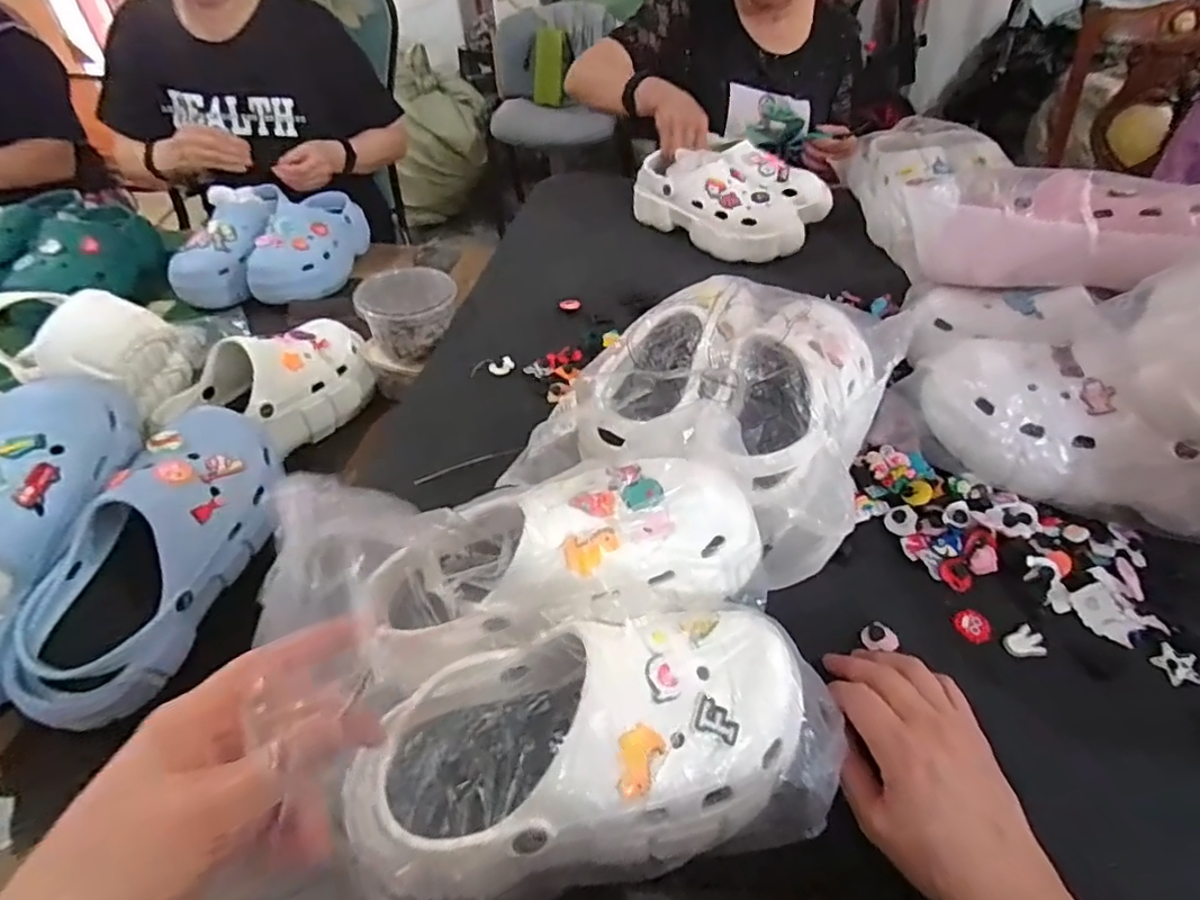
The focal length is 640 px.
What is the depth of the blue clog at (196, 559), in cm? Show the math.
Endpoints: (252, 416), (40, 724)
Actual span ≈ 30.6 cm
Span in pixels = √((252 − 40)² + (724 − 416)²) = 374 px
Depth = focal length × actual span / span in pixels = 640 × 30.6 / 374 = 52.4 cm
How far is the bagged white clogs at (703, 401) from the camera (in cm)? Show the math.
Endpoints: (558, 403), (856, 519)
Actual span ≈ 28.4 cm
Span in pixels = √((856 − 558)² + (519 − 403)²) = 320 px
Depth = focal length × actual span / span in pixels = 640 × 28.4 / 320 = 56.8 cm
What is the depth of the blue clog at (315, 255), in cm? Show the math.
Endpoints: (252, 249), (369, 248)
Actual span ≈ 18.9 cm
Span in pixels = √((369 − 252)² + (249 − 248)²) = 117 px
Depth = focal length × actual span / span in pixels = 640 × 18.9 / 117 = 103.4 cm
